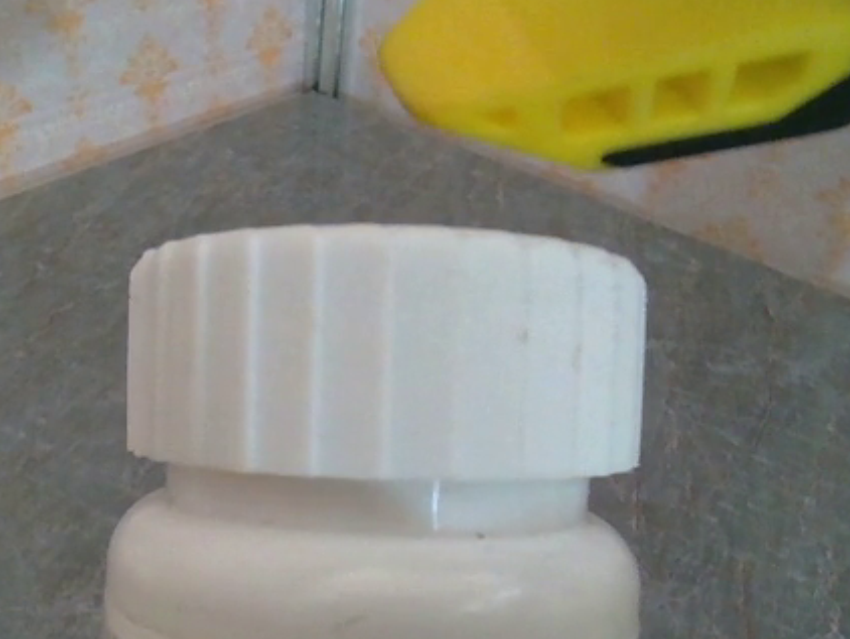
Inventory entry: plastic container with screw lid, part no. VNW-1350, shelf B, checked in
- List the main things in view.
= White capped bottle, yellow and black object, grey surface, patterned wall
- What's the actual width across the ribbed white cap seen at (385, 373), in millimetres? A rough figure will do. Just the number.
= 17
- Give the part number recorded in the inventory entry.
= VNW-1350
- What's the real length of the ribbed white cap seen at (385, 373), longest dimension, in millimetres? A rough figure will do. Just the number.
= 42
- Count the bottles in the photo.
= One
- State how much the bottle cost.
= Can't tell from the photo
